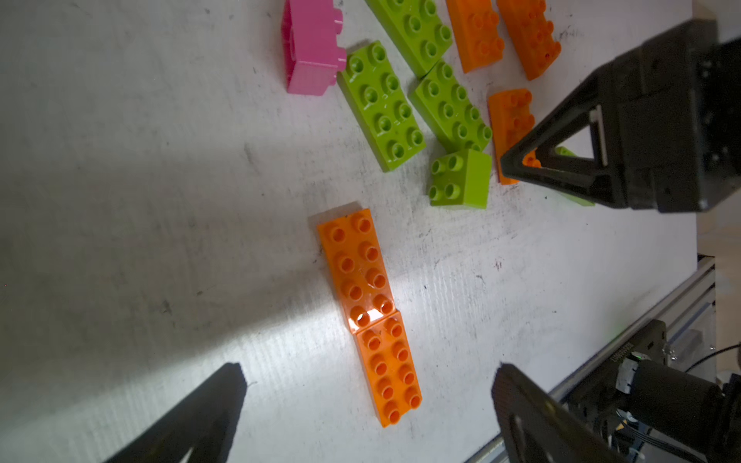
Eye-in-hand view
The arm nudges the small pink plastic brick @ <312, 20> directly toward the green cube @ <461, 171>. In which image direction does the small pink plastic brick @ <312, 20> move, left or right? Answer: Right.
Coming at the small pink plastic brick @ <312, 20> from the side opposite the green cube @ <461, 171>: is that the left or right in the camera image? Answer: Left.
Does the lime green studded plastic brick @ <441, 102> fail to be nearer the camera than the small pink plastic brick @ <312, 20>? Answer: Yes.
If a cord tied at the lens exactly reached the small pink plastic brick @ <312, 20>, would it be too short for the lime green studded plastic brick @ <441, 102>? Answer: Yes.
